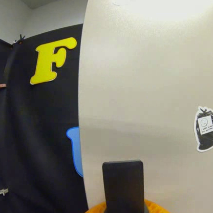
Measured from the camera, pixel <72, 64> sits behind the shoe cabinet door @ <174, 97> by 62.0 centimeters.
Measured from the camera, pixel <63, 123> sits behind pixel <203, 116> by 56.8 centimeters.
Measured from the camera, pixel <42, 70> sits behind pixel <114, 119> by 65.4 centimeters.
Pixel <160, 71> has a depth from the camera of 18.8 centimeters.
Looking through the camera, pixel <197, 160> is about 15.9 centimeters away.
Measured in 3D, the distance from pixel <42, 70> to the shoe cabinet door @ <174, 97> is 82.0 centimeters.
